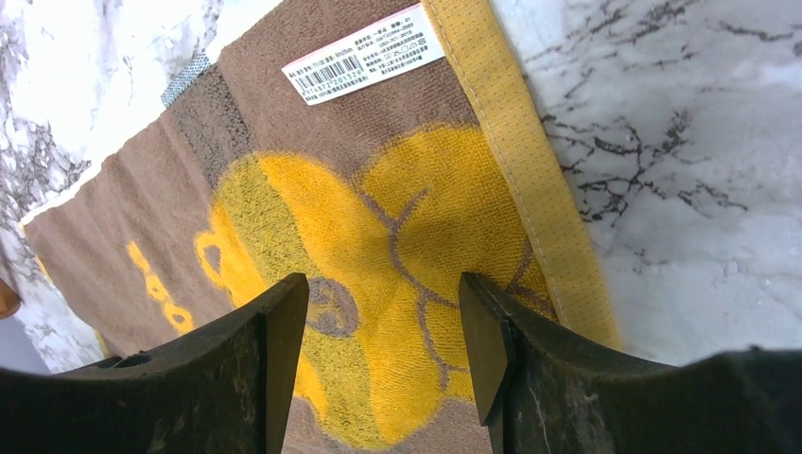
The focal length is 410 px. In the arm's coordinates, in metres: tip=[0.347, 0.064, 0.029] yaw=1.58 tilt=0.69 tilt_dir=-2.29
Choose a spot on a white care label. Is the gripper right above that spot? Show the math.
White care label: at (393, 46)
Where the gripper would land: (406, 262)
Error right in the image ≈ -0.002 m
Error up in the image ≈ 0.077 m
Image right, in the arm's axes = (cos(yaw), sin(yaw)) = (cos(1.58), sin(1.58)) = (-0.009, 1.000)
Image up, in the arm's axes = (-sin(yaw), cos(yaw)) = (-1.000, -0.009)
Move = error right × image right + error up × image up = -0.002 × (-0.009, 1.000) + 0.077 × (-1.000, -0.009) = (-0.077, -0.003) m
Target = tip + move = (0.347, 0.064) + (-0.077, -0.003) = (0.270, 0.061) m
Distance to move = √((-0.077)² + (-0.003)²) = 0.077 m
Lined up (within 0.02 m)? 0.077 ≥ 0.02, so no
